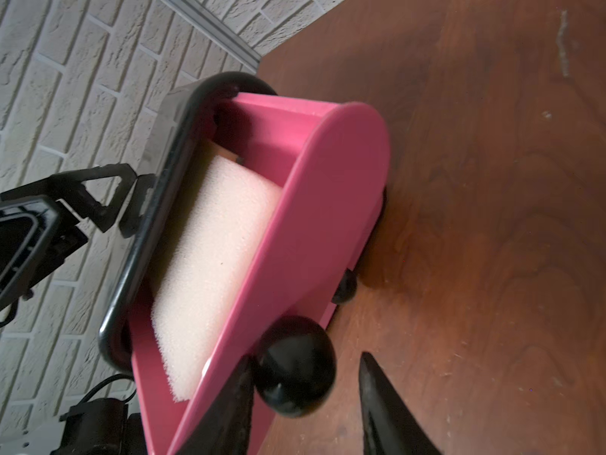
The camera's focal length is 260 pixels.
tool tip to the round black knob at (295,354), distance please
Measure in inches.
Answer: 0.6
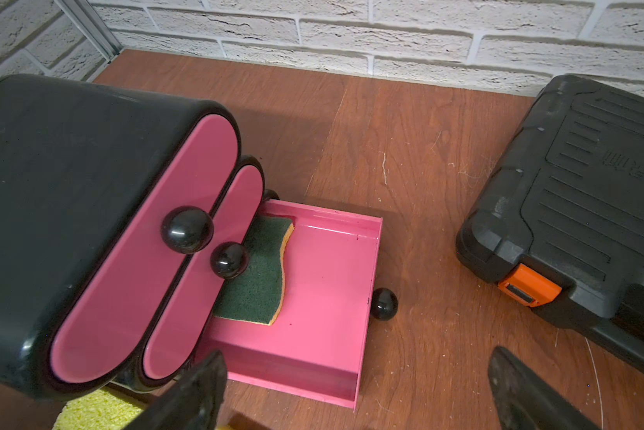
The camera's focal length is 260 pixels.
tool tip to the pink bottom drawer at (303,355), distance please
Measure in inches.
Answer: 8.0
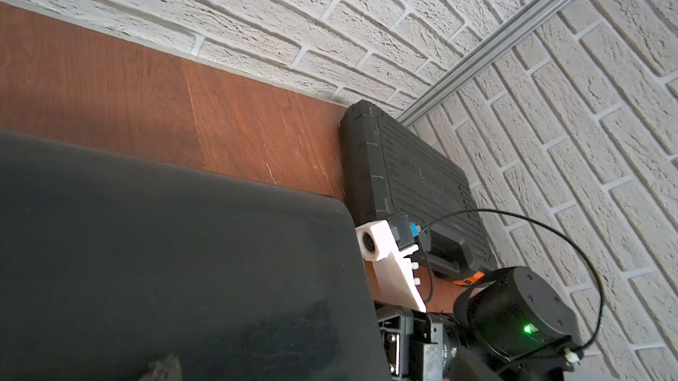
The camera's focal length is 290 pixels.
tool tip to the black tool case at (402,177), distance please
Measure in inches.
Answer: 17.2
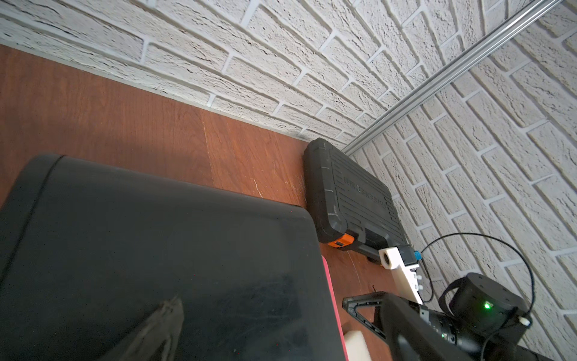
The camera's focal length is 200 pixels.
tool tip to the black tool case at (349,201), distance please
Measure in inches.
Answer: 17.0
